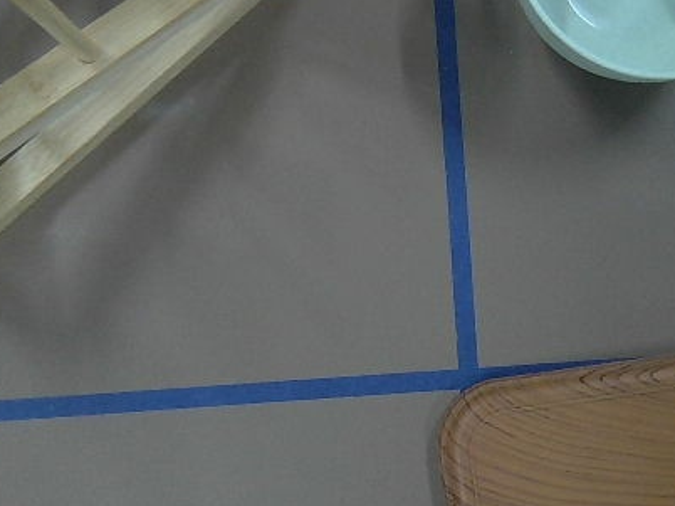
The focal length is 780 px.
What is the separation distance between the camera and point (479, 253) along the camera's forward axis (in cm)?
38.8

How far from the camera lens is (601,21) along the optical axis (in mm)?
389

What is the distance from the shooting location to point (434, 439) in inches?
15.00

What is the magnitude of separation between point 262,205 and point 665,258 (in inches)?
8.07

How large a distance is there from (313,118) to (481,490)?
0.653ft

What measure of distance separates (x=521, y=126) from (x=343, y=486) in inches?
7.86

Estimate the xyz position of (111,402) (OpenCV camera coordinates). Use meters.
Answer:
(-0.109, 0.072, 0.383)

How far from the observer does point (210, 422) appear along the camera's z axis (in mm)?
382

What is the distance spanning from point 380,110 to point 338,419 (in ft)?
0.509

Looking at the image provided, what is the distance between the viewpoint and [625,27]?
0.388 m

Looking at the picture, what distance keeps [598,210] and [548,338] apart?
0.070 metres

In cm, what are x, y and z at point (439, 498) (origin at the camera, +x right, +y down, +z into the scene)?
(5.0, 12.0, 37.9)

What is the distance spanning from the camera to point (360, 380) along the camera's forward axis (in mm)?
384

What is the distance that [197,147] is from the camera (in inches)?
15.41

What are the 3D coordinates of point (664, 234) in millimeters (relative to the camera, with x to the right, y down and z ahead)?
(166, -9, 389)

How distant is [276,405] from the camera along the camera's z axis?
0.383 metres

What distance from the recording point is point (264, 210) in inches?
15.33

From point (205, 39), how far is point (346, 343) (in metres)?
0.163
